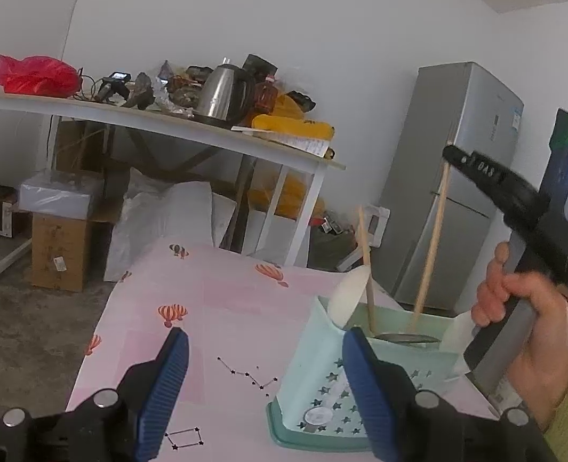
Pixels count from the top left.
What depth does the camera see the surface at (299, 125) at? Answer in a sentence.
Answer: From the lens, the surface at (299, 125) is about 879 millimeters away.
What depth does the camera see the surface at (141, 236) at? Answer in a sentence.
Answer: From the lens, the surface at (141, 236) is about 1204 millimeters away.
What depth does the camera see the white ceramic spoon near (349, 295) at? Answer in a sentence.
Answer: From the lens, the white ceramic spoon near (349, 295) is about 229 millimeters away.
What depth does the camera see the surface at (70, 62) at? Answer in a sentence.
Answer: From the lens, the surface at (70, 62) is about 1628 millimeters away.
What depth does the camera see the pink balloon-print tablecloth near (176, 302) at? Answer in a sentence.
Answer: From the lens, the pink balloon-print tablecloth near (176, 302) is about 422 millimeters away.
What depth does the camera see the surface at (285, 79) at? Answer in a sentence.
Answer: From the lens, the surface at (285, 79) is about 1924 millimeters away.
